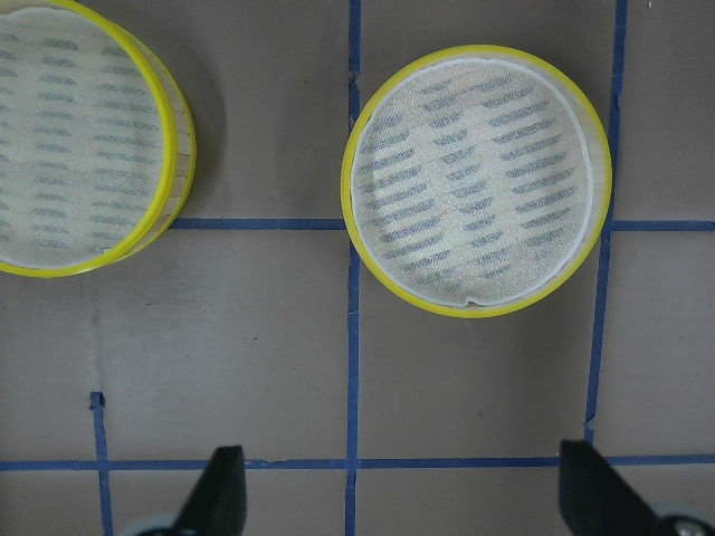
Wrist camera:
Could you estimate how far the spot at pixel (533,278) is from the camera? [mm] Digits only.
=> 456
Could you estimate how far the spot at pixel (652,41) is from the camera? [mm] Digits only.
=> 459
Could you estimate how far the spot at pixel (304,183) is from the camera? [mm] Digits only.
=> 468
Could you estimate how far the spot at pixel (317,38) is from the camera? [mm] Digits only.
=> 449
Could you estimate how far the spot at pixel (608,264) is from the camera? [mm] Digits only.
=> 489
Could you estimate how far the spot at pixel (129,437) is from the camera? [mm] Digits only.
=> 498
